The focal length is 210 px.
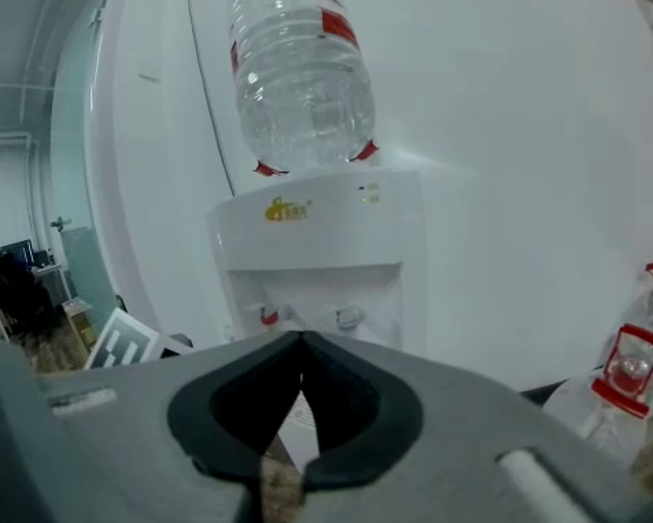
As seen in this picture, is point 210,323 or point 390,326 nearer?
point 390,326

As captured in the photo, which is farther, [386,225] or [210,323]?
[210,323]

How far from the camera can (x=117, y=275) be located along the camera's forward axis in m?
0.459

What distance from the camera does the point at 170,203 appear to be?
611 millimetres

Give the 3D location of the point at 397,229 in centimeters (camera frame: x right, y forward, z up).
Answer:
(7.3, 20.8, 3.1)

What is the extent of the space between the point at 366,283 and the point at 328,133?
0.729 ft

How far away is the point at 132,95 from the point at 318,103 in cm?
77.6

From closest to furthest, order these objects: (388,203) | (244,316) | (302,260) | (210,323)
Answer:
(388,203)
(302,260)
(244,316)
(210,323)

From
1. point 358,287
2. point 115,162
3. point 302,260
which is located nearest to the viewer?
point 302,260

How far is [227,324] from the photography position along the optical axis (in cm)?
77.0

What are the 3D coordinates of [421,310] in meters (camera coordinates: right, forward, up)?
(0.111, 0.236, -0.059)

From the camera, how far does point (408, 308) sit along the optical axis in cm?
23.9

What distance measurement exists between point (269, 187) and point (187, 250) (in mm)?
651

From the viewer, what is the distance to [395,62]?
1.138 ft

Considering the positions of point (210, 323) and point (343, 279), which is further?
point (210, 323)

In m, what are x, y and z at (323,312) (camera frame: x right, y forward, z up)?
(-0.004, 0.308, -0.075)

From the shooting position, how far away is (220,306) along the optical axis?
741mm

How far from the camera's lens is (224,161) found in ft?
1.740

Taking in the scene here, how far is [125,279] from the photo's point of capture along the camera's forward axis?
0.484 meters

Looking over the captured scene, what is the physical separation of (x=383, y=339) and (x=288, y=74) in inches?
15.78

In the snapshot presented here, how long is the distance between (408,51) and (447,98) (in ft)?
0.493

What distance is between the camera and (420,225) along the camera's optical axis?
202 mm

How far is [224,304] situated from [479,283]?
816 mm
